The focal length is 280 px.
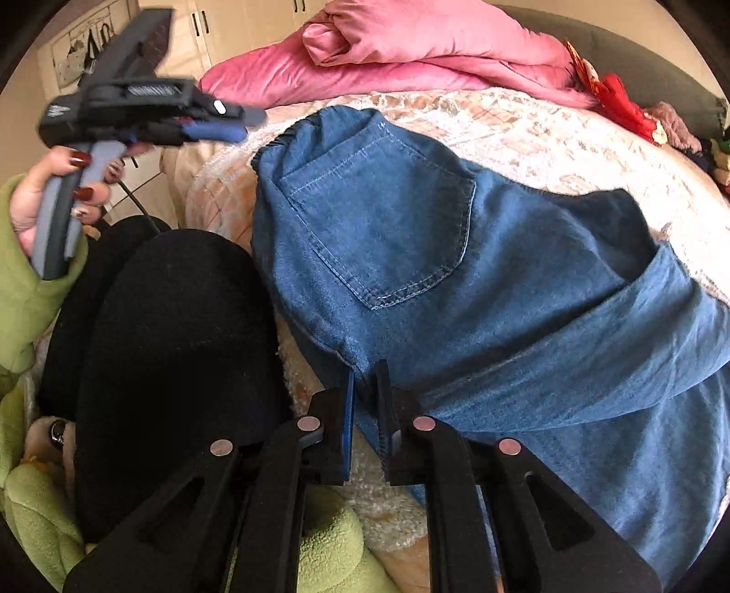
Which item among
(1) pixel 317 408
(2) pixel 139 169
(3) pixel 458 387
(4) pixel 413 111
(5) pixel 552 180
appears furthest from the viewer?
(2) pixel 139 169

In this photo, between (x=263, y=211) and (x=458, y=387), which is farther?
(x=263, y=211)

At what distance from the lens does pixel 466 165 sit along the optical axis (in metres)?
0.16

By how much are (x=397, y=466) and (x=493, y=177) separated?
176 mm

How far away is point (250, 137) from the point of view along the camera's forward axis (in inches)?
13.38

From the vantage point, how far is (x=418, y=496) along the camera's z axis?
98 millimetres

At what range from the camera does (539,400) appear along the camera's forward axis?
95 mm

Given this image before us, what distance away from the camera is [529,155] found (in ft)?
0.75

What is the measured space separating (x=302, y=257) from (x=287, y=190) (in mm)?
53

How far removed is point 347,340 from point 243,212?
0.641 feet

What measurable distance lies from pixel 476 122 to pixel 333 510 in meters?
0.42

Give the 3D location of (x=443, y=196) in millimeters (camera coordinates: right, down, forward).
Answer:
(49, -63, 158)

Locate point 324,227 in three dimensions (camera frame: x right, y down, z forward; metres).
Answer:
(-0.023, -0.043, 0.164)

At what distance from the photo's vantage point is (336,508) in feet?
0.37

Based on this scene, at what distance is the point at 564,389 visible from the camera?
93 millimetres

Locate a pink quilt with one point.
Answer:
(411, 50)

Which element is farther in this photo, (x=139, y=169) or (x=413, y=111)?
(x=139, y=169)

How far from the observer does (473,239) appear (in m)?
0.14
